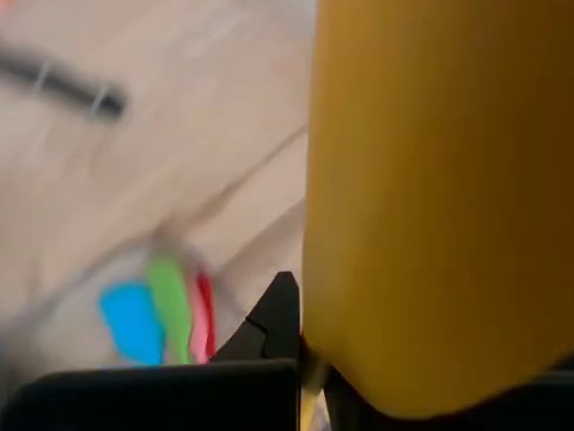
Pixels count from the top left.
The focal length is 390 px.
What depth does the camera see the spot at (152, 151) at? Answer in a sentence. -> I'd say 29.6 cm.
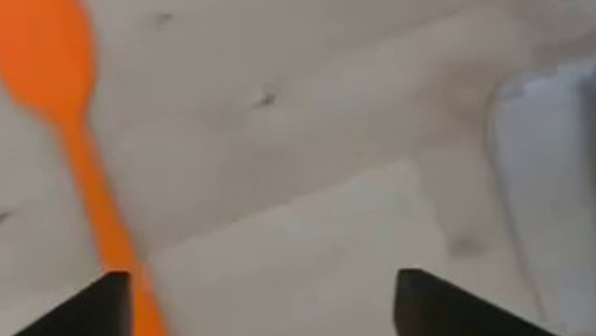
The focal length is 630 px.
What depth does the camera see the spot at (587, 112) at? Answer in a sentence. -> I'd say 27.6 cm.
